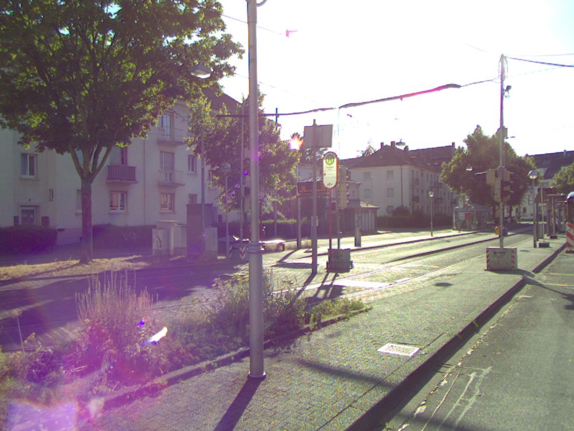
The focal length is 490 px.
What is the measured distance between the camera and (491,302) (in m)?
8.64

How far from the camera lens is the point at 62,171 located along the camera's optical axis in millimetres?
26708

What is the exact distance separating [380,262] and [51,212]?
1872 centimetres

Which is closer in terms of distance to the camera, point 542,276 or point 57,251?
point 542,276

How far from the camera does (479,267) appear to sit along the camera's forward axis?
1535 centimetres

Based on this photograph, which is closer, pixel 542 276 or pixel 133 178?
pixel 542 276

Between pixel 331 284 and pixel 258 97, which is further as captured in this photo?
pixel 331 284

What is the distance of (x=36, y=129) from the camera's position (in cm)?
1461

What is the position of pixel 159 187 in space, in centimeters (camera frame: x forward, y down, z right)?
(3372, -191, -900)

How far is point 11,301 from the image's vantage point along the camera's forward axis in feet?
28.8

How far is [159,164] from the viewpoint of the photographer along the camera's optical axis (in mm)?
33738

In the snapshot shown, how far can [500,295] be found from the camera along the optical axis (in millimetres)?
9691

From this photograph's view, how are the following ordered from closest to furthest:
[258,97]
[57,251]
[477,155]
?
[258,97]
[57,251]
[477,155]

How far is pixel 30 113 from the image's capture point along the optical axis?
14280 mm

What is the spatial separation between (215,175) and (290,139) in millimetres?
4217

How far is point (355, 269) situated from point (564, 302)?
664 cm

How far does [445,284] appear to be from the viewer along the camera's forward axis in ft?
36.3

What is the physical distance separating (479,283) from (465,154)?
7057 centimetres

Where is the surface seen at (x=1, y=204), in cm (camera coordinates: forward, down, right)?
(2357, -56, -1473)

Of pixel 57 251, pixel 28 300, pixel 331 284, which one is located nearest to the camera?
pixel 28 300

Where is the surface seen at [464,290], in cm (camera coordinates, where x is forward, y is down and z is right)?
(1009, 139, 336)

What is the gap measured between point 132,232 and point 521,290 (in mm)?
20041

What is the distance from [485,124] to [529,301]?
75441 millimetres
